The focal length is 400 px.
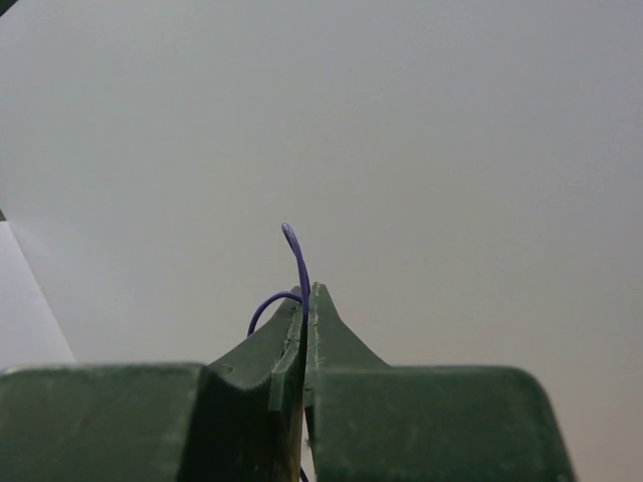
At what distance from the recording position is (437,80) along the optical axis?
1.525 feet

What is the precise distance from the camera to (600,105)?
0.43 meters

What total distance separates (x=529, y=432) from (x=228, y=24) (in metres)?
0.59

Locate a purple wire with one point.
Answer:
(298, 253)

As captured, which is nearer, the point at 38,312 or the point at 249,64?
the point at 249,64

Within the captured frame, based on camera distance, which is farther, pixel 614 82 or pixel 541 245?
pixel 541 245

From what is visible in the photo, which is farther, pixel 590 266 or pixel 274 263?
pixel 274 263

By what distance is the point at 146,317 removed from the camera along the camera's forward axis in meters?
0.68

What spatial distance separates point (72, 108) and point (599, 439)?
2.958ft

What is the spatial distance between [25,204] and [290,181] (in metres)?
0.52

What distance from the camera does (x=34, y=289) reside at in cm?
74.6

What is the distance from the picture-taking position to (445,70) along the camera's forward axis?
460 millimetres

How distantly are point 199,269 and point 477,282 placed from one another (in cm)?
40.9

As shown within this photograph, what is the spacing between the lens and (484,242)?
0.50 meters

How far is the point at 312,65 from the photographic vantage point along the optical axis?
49.9 centimetres

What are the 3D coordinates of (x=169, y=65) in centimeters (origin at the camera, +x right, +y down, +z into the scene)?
(-22.0, -25.3, 56.0)

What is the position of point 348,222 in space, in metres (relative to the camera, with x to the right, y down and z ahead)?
(0.033, -0.029, 0.539)

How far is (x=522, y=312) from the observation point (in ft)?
1.66
